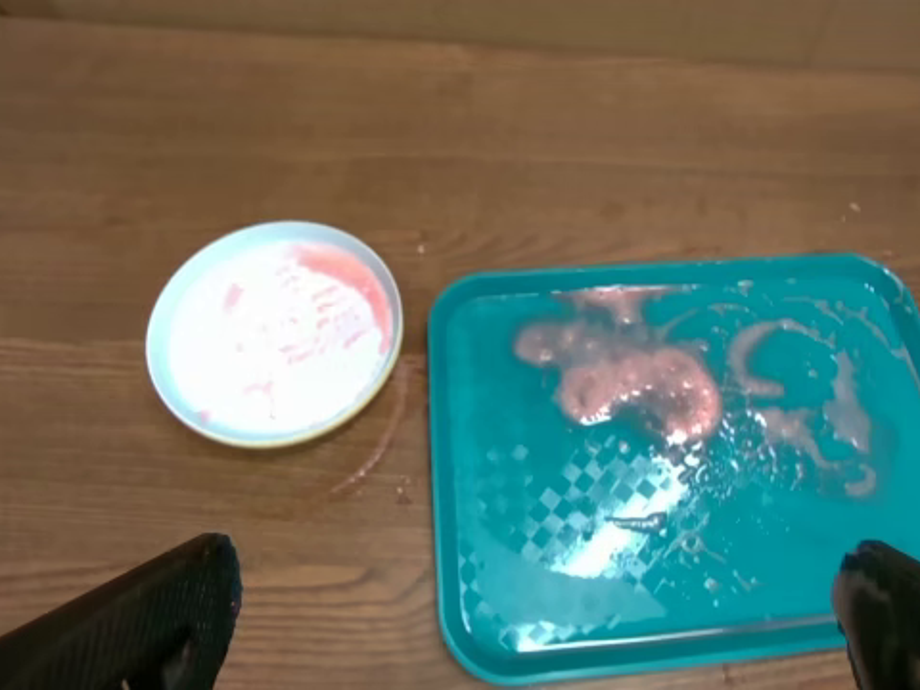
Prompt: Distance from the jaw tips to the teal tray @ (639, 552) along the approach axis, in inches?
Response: 10.0 in

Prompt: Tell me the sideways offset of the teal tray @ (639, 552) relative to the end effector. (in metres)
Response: 0.068 m to the right

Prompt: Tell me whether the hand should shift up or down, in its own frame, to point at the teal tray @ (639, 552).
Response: down

